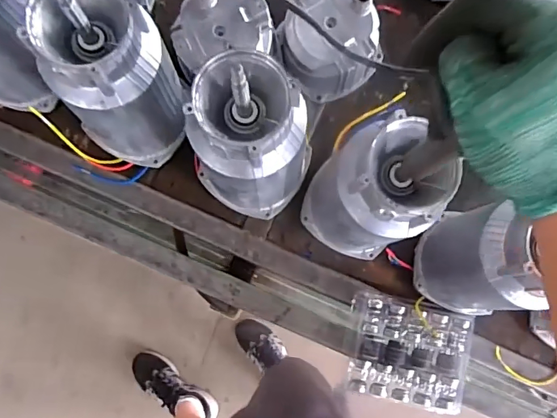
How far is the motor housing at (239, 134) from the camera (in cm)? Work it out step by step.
Edge pixels: (253, 51), (254, 219)
Physical size ≈ 18.8 cm
Size in the image = √((254 − 253)² + (219 − 51)²) = 168 px
Focal length ≈ 450 px
Depth = focal length × physical size / size in the image = 450 × 18.8 / 168 = 50.4 cm
